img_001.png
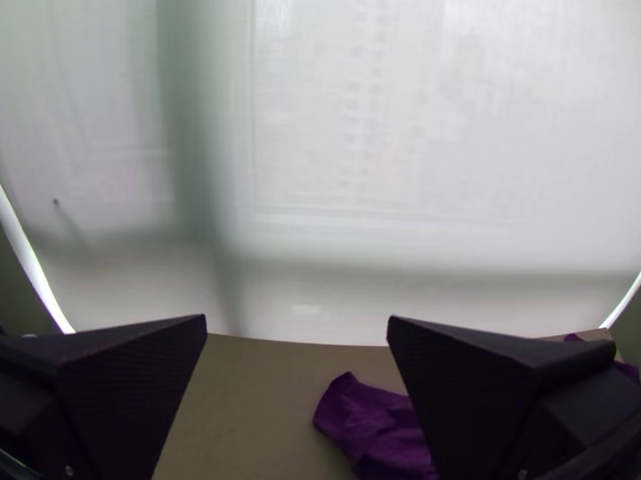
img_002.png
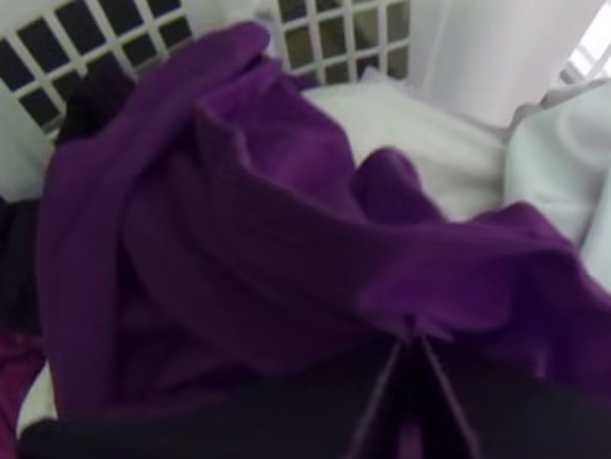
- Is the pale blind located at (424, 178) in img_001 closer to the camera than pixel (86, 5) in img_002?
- No
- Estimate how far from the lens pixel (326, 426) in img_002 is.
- About 0.056m
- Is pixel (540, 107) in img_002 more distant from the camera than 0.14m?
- Yes
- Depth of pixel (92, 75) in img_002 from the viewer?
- About 0.253m
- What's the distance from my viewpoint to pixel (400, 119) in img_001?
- About 0.401m
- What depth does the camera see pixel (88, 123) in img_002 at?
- About 0.255m
